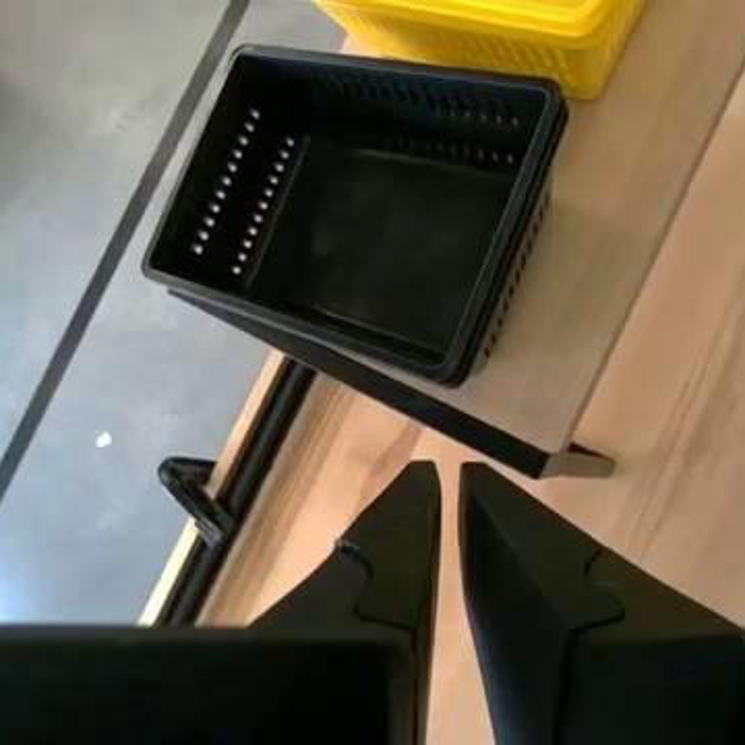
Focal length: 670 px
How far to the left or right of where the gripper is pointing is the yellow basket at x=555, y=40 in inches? right: 2.0
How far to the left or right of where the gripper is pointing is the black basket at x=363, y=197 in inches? left: 1.1
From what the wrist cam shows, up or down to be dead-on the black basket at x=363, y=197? up
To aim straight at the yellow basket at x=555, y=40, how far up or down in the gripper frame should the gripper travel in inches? up: 3.6
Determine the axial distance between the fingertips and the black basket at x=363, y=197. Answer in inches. 10.0
